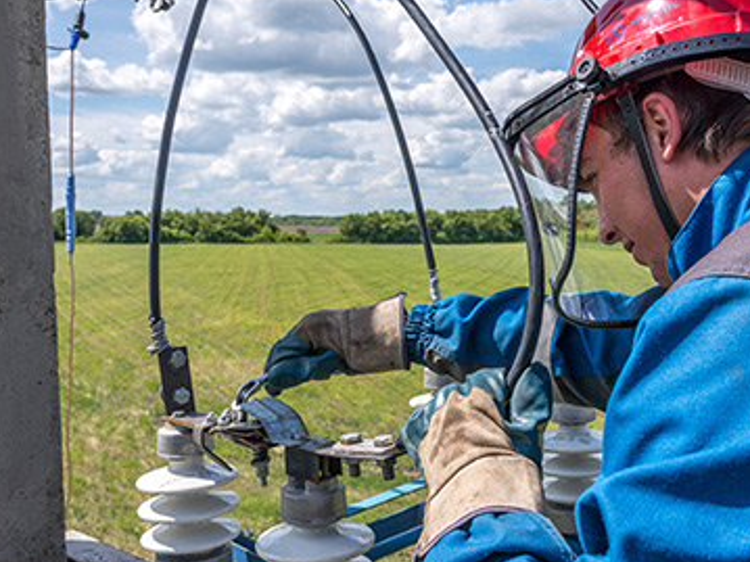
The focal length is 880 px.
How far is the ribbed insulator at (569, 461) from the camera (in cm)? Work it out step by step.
Edges: (575, 405), (570, 537)
Actual span: about 37.5 cm
Span in the image = sqrt((575 - 570)^2 + (537 - 405)^2) = 132 px
Distance from the camera = focal length * actual span / span in the image = 880 * 37.5 / 132 = 250.0 cm
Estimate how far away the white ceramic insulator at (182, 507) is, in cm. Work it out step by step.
Edges: (138, 506), (237, 506)
Actual span: about 22.2 cm
Span in the image = 237 - 138 = 99 px
Distance from the camera = focal length * actual span / span in the image = 880 * 22.2 / 99 = 197.3 cm
